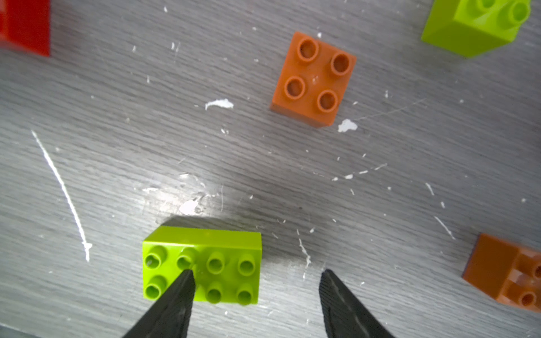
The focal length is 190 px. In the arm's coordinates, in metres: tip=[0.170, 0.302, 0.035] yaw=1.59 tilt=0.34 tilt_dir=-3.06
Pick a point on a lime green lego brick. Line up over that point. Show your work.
Lime green lego brick: at (220, 254)
Spot straight below the gripper: (262, 271)
Gap right in the image ≈ -0.021 m
Gap up in the image ≈ 0.010 m
Image right, in the arm's axes = (cos(yaw), sin(yaw)) = (cos(1.59), sin(1.59)) = (-0.019, 1.000)
Image up, in the arm's axes = (-sin(yaw), cos(yaw)) = (-1.000, -0.019)
Move = gap right · image right + gap up · image up = -0.021 · (-0.019, 1.000) + 0.010 · (-1.000, -0.019) = (-0.010, -0.021) m
Goal = tip + move = (0.170, 0.302) + (-0.010, -0.021) = (0.160, 0.281) m
Length of the move = √((-0.010)² + (-0.021)²) = 0.023 m
Lined up already (within 0.02 m)? 0.023 ≥ 0.02, so no
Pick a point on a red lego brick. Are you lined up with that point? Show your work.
Red lego brick: at (318, 66)
Spot straight below the gripper: (262, 271)
Gap right in the image ≈ 0.026 m
Gap up in the image ≈ 0.096 m
Image right, in the arm's axes = (cos(yaw), sin(yaw)) = (cos(1.59), sin(1.59)) = (-0.019, 1.000)
Image up, in the arm's axes = (-sin(yaw), cos(yaw)) = (-1.000, -0.019)
Move = gap right · image right + gap up · image up = 0.026 · (-0.019, 1.000) + 0.096 · (-1.000, -0.019) = (-0.096, 0.024) m
Goal = tip + move = (0.170, 0.302) + (-0.096, 0.024) = (0.074, 0.326) m
Length of the move = √((-0.096)² + 0.024²) = 0.099 m
Lined up (within 0.02 m)? 0.099 ≥ 0.02, so no
